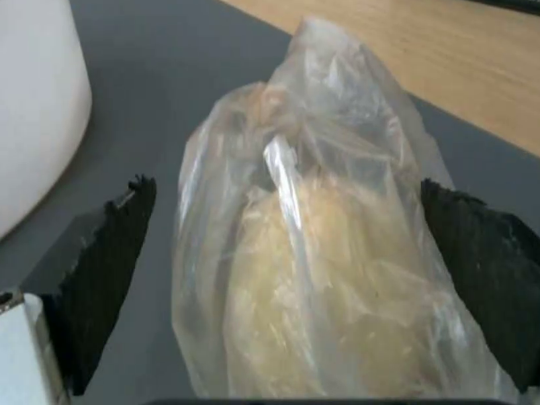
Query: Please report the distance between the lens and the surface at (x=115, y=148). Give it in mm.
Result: roughly 205mm
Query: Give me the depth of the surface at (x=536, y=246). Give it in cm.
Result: roughly 8.3cm
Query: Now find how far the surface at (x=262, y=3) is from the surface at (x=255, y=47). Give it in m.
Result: roughly 0.062m
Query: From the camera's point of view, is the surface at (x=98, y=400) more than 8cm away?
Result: yes
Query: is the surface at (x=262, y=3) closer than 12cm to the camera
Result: no
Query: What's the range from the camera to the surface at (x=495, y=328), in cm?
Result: roughly 8.9cm
